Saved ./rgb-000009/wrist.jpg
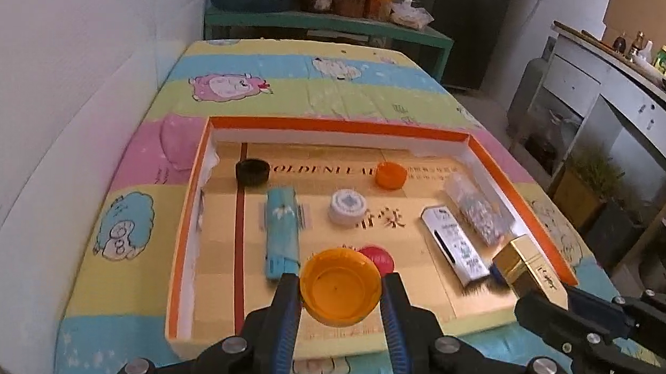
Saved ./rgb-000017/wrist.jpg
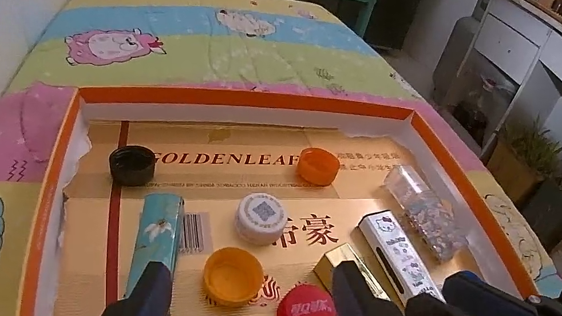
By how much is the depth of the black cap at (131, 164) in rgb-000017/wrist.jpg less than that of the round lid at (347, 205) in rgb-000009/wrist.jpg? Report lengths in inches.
1.7 inches.
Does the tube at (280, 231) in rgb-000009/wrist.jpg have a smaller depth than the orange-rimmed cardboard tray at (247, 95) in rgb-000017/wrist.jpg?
Yes.
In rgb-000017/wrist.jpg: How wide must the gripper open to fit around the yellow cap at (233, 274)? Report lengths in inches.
Roughly 1.2 inches.
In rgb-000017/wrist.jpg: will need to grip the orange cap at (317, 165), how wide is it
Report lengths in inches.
Roughly 1.2 inches.
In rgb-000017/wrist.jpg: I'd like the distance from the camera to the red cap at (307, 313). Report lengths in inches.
Roughly 6.4 inches.
